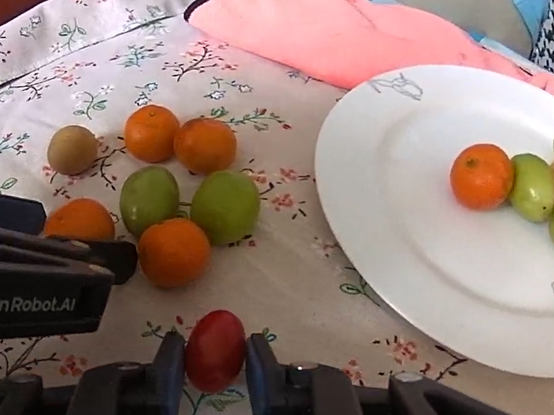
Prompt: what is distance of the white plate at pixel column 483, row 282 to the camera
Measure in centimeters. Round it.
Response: It's 18 cm away.

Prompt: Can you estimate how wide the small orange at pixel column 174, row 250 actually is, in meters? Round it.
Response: 0.03 m

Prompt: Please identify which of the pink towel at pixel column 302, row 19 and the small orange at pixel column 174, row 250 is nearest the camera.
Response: The small orange, it seems.

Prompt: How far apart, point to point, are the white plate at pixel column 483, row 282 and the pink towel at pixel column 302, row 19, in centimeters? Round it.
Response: Approximately 22 cm.

